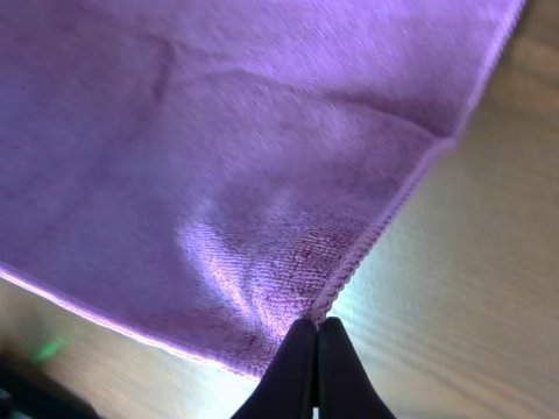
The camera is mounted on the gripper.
<question>what is distance of point <557, 71> to the camera
A: 6.6 inches
B: 11.8 inches</question>
<answer>A</answer>
<question>I need the actual distance from point <62, 346> to point <335, 109>, not the on-screen one.
A: 13.7 inches
B: 9.5 inches</question>
<answer>A</answer>
<question>As seen in the photo, which lies farther from the camera: point <62, 346> or point <335, 109>?
A: point <335, 109>
B: point <62, 346></question>
<answer>B</answer>
<question>Which one is deeper in the image, point <368, 83> or point <446, 391>?
A: point <446, 391>
B: point <368, 83></question>
<answer>A</answer>
<question>Point <448, 285> is how far from the camera?
A: 8.6 inches
B: 17.5 inches
C: 35.5 inches
D: 4.3 inches</question>
<answer>A</answer>
<question>depth from camera for point <454, 276>
A: 13.0 inches
B: 20.0 inches
C: 5.6 inches
D: 8.5 inches</question>
<answer>D</answer>
<question>I need the actual distance from point <368, 83> to point <454, 276>, not the on-screen one.
A: 2.7 inches
B: 4.8 inches</question>
<answer>B</answer>
